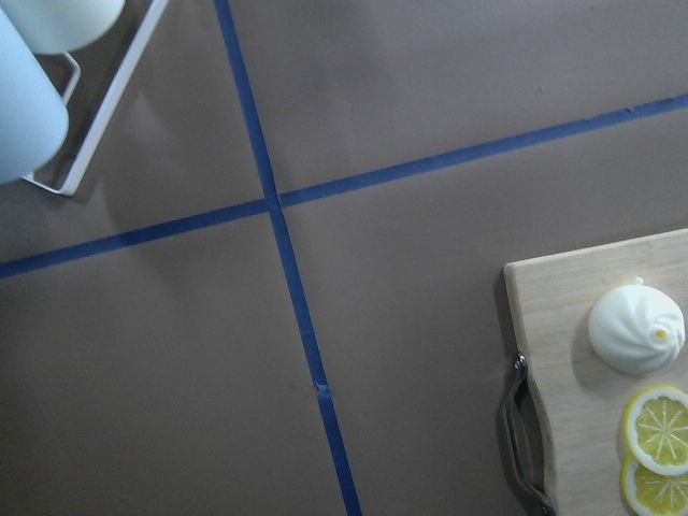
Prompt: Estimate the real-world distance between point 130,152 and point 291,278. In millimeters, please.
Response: approx. 142 millimeters

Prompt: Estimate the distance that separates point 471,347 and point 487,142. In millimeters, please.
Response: approx. 147 millimeters

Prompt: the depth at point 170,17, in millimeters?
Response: approx. 348 millimeters

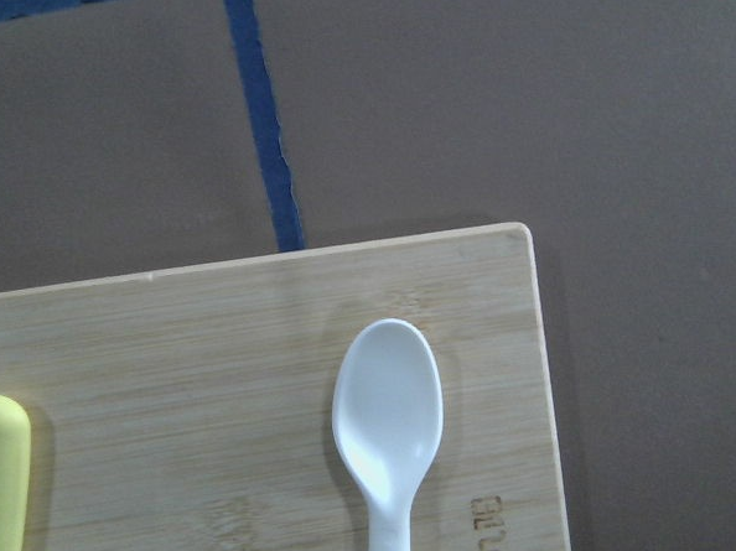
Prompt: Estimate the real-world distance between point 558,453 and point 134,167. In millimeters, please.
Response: approx. 166 millimeters

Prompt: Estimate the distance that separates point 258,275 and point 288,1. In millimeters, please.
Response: approx. 91 millimeters

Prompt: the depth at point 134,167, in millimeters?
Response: approx. 187 millimeters

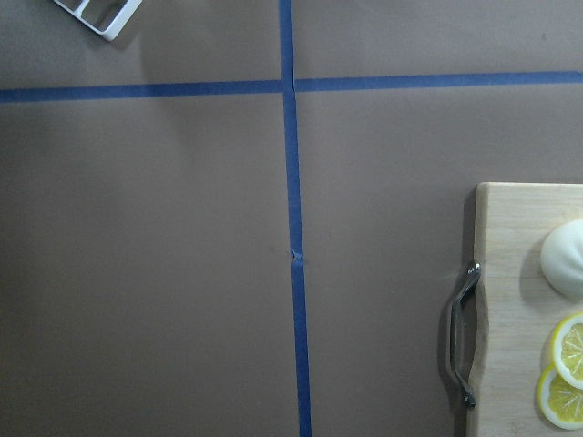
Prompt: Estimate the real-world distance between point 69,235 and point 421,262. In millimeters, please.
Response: approx. 275 millimeters

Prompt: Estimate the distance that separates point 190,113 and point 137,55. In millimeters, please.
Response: approx. 59 millimeters

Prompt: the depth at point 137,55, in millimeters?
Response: approx. 321 millimeters

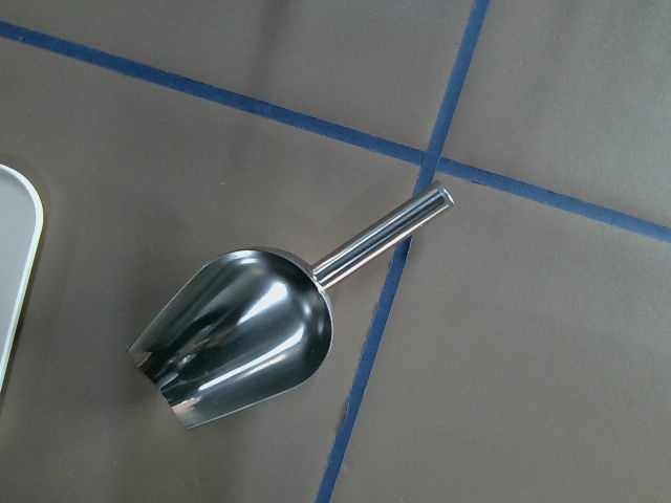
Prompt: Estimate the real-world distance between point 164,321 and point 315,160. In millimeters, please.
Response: approx. 146 millimeters

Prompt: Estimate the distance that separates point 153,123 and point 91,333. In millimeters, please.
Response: approx. 153 millimeters

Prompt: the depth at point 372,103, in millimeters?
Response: approx. 328 millimeters

